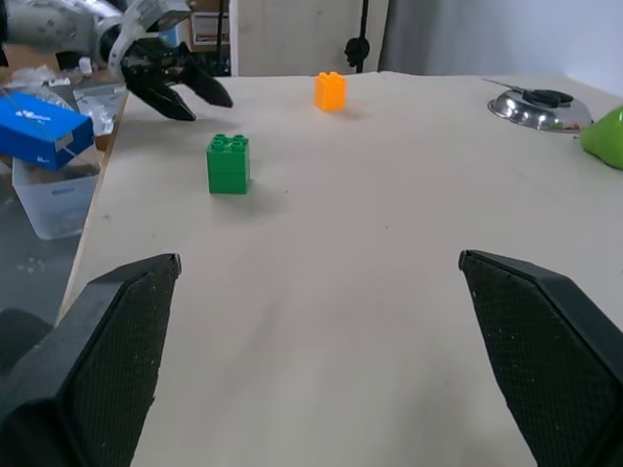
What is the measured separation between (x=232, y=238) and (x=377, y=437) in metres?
0.17

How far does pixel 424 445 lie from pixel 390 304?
8.7cm

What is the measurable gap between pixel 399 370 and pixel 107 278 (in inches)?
6.82

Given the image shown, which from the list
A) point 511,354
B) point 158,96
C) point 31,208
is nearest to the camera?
point 511,354

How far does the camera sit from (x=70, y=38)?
41.7cm

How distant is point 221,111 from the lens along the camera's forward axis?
513 mm

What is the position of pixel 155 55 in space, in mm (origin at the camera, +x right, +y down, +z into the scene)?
(-162, -184, 422)

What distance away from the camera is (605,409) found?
0.06 meters

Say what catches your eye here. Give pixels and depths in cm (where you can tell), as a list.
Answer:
- green cube (229, 162): 33.2 cm
- blue box (32, 129)

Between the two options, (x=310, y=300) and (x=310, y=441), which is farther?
(x=310, y=300)

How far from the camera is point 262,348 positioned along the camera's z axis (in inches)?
8.71

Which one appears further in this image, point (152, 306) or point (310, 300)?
point (310, 300)

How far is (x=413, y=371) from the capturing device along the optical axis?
21.4cm

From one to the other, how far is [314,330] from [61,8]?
1.357 ft

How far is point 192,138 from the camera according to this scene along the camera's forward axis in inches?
17.44

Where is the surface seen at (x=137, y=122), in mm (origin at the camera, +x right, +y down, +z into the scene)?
(-200, -127, 469)

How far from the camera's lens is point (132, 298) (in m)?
0.07

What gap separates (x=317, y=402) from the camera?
196mm
